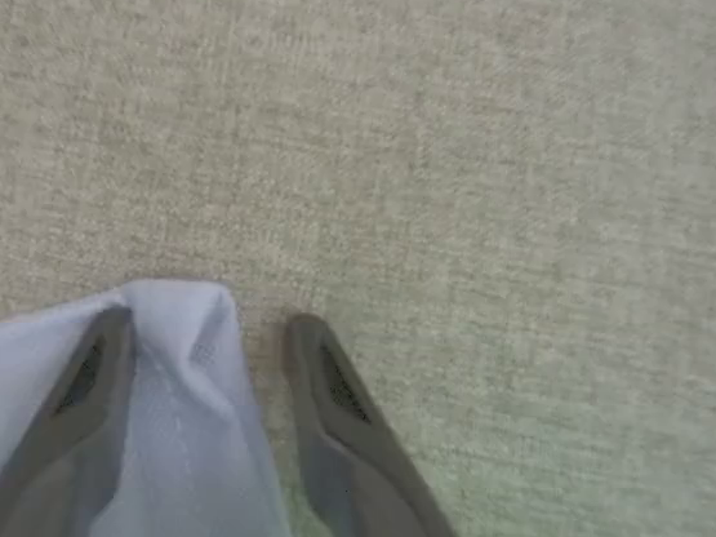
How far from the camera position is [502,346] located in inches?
4.12

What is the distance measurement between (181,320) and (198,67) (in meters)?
0.039

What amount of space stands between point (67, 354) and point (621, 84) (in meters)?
0.098

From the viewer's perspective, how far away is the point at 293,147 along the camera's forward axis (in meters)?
0.099

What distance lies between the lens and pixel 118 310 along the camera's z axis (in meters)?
0.090

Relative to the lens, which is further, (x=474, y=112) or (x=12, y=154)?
(x=474, y=112)

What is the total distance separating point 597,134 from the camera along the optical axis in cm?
11.4

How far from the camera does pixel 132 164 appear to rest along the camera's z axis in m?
0.092

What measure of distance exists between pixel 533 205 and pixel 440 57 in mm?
27

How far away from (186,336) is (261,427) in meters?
0.018

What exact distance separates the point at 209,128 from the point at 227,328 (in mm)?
31

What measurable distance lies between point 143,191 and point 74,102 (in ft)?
0.058

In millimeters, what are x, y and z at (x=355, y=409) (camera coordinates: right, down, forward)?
(0, 19, 89)

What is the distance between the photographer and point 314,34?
4.05 inches

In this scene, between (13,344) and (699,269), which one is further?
(699,269)

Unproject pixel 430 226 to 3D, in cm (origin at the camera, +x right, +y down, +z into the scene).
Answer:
(1.1, -0.6, 10.4)

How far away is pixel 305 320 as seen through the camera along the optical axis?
9.4 cm

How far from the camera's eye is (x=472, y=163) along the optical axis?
10.7cm

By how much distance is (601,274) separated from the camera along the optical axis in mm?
111

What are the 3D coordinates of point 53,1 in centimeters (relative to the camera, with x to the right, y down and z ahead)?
(-4.6, -4.2, 9.2)
